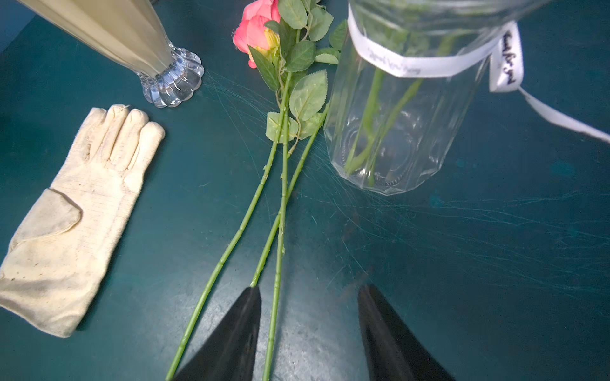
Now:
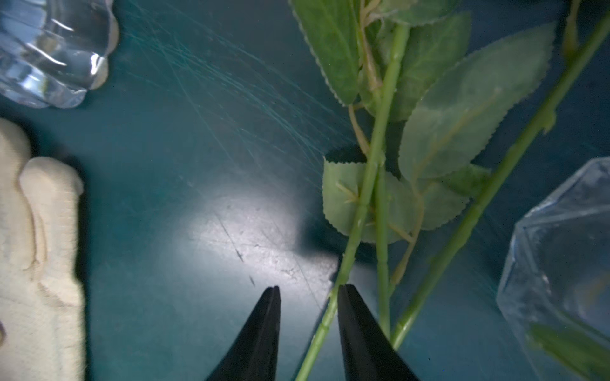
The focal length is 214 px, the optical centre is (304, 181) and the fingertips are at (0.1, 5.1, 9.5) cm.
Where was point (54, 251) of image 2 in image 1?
[138, 162]
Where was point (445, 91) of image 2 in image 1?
[300, 85]
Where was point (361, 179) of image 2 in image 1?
[278, 118]
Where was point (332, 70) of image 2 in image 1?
[270, 84]
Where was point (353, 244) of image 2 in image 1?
[275, 143]
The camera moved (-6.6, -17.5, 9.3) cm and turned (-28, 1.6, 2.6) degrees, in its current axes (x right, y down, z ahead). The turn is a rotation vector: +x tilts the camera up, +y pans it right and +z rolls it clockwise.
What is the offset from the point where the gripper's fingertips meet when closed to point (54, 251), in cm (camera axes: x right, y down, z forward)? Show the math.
In image 1: (138, 162)
Lens distortion: small
Without the rotation = (138, 162) rotated by (28, -1.6, -2.6) degrees = (93, 50)
Parallax in y = 50 - 251 = -201 px
Pixels from centre = 50 - 181 = -131 px
Depth = (focal length * move down - pixels from centre * move ahead) / parallax = (214 * (-17.5) - (-131) * 9.3) / (-201) = (-3745 - (-1218.3)) / (-201) = -2526.7 / (-201) = 12.6 cm
Right of the camera ~ -14.8 cm
Down from the camera ~ 3.9 cm
Offset = (right, down, depth) - fingertips = (-14.8, 3.9, 12.6) - (0.1, 5.1, 9.5) = (-14.9, -1.2, 3.1) cm
Between the fingers? no
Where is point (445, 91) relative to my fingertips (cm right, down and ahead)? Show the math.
In image 1: (300, 85)
Lens distortion: small, but non-square pixels can throw off triangulation
Depth by eye ~ 9.0 cm
Right of the camera ~ 6.0 cm
Down from the camera ~ -3.5 cm
Offset = (right, down, depth) - fingertips = (6.0, -3.5, 9.0) - (0.1, 5.1, 9.5) = (5.9, -8.6, -0.5) cm
Between the fingers? no
